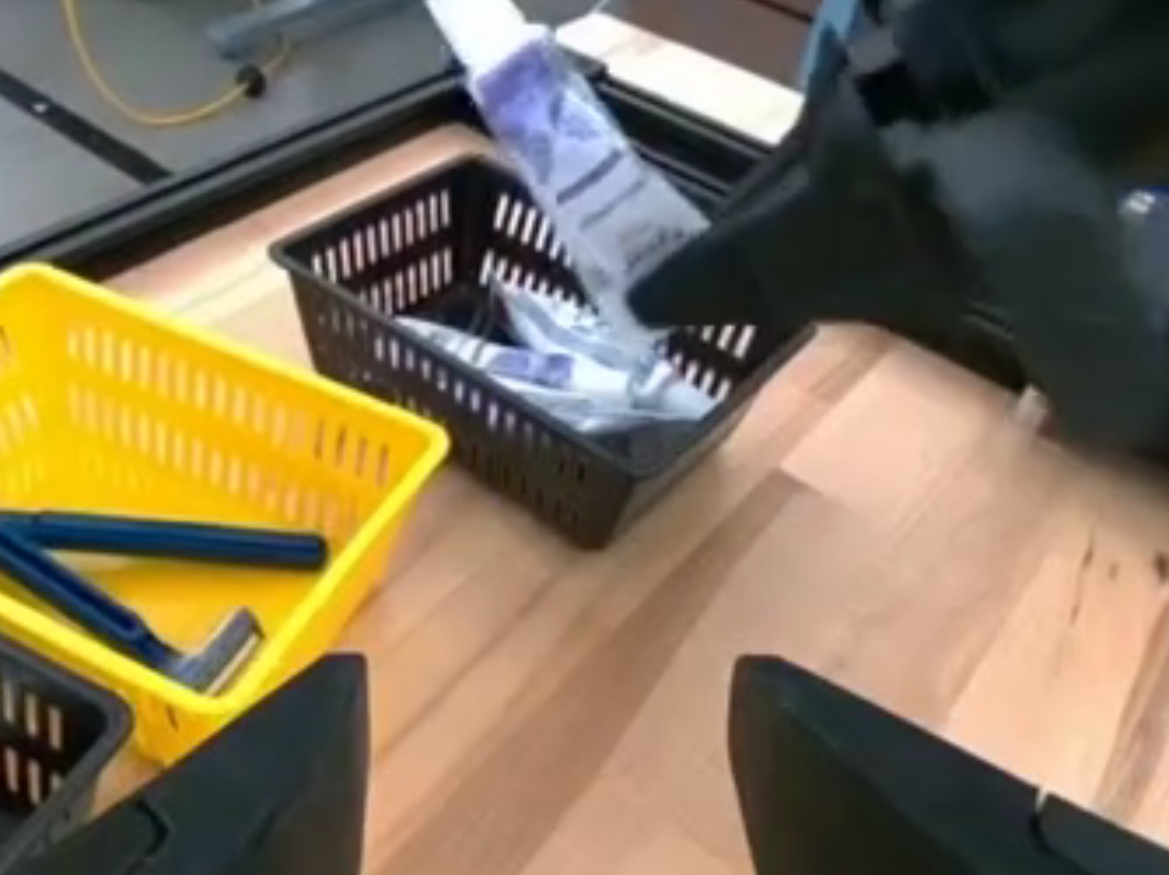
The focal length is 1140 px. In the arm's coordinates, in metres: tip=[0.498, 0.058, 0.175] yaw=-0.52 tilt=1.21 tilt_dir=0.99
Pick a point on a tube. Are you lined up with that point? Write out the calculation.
Tube: at (547, 106)
Going straight down, the gripper lands: below the picture
Offset right in the picture ≈ 0.014 m
Offset up in the picture ≈ 0.189 m
Picture right, in the arm's axes = (cos(yaw), sin(yaw)) = (cos(-0.52), sin(-0.52)) = (0.868, -0.497)
Picture up, in the arm's axes = (-sin(yaw), cos(yaw)) = (0.497, 0.868)
Move = offset right × picture right + offset up × picture up = 0.014 × (0.868, -0.497) + 0.189 × (0.497, 0.868) = (0.106, 0.157) m
Target = tip + move = (0.498, 0.058) + (0.106, 0.157) = (0.604, 0.215) m
Distance to move = √(0.106² + 0.157²) = 0.189 m
Lined up (within 0.02 m)? 0.189 ≥ 0.02, so no
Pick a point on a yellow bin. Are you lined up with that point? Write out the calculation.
Yellow bin: at (82, 334)
Going straight down, the gripper lands: below the picture
Offset right in the picture ≈ -0.108 m
Offset up in the picture ≈ 0.233 m
Picture right, in the arm's axes = (cos(yaw), sin(yaw)) = (cos(-0.52), sin(-0.52)) = (0.868, -0.497)
Picture up, in the arm's axes = (-sin(yaw), cos(yaw)) = (0.497, 0.868)
Move = offset right × picture right + offset up × picture up = -0.108 × (0.868, -0.497) + 0.233 × (0.497, 0.868) = (0.022, 0.256) m
Target = tip + move = (0.498, 0.058) + (0.022, 0.256) = (0.520, 0.314) m
Distance to move = √(0.022² + 0.256²) = 0.257 m
Lined up (within 0.02 m)? 0.257 ≥ 0.02, so no
